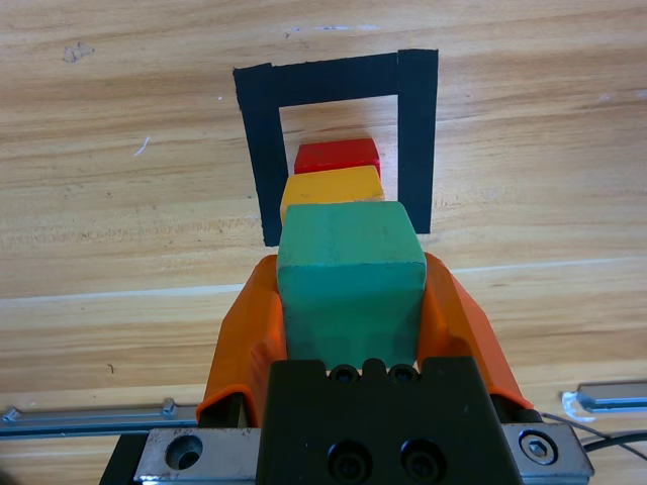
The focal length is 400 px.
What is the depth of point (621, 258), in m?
0.249
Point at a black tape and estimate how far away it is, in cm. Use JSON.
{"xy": [268, 88], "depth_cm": 20.4}
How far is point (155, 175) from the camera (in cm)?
22.8
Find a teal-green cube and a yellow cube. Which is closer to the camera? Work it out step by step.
Teal-green cube: pixel (351, 268), depth: about 10.8 cm
Yellow cube: pixel (354, 184), depth: about 16.5 cm
Comparison: 10.8 < 16.5
Closer to the camera: teal-green cube
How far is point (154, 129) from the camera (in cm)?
21.5
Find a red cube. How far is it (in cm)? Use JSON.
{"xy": [331, 156], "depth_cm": 19.5}
